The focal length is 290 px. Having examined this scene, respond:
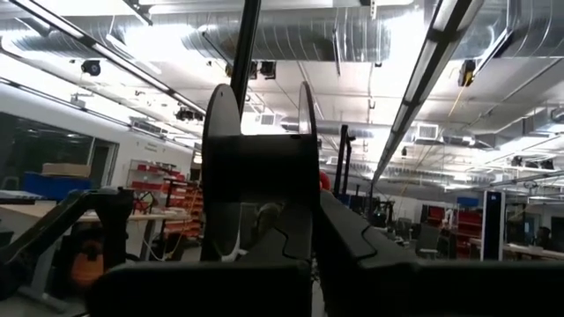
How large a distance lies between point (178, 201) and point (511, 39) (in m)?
4.623

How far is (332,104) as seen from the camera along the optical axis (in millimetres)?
4755

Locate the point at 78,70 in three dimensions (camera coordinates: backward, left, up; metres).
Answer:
(-4.717, 3.369, 1.426)

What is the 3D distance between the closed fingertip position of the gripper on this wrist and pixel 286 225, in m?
0.037

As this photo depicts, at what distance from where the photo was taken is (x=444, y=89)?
151.41 inches

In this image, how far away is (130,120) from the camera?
5.348 metres

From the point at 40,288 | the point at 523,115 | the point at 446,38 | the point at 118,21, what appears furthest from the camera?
the point at 523,115

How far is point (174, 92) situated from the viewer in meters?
4.755

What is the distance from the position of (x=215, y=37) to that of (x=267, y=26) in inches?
21.77

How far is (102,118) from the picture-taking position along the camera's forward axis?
5.332 metres

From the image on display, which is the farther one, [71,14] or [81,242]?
[71,14]

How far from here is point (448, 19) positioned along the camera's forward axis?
2055 millimetres

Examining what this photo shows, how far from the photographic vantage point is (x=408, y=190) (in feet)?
16.936

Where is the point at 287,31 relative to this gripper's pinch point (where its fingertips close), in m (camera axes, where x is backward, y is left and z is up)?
(-2.613, -0.054, 1.216)

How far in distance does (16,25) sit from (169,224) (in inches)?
122.95

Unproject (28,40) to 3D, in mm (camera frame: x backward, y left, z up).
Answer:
(-3598, 3203, 1477)

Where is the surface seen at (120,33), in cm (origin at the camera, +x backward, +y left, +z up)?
(-311.3, 176.6, 135.7)

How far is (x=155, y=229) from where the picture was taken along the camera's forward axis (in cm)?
370.8

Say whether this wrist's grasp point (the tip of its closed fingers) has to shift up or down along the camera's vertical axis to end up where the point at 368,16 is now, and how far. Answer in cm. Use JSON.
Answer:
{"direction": "up", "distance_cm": 121.4}

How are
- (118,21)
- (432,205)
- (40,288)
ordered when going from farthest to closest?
1. (432,205)
2. (118,21)
3. (40,288)

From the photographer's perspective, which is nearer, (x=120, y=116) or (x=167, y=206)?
(x=167, y=206)

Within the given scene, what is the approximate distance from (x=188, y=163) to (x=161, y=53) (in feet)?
7.946

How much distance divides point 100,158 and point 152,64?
2276 millimetres

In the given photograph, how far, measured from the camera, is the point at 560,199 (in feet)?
15.922

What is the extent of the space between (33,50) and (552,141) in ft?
26.395

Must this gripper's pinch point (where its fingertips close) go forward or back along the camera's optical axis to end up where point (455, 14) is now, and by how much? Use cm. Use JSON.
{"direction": "forward", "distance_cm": 187.5}
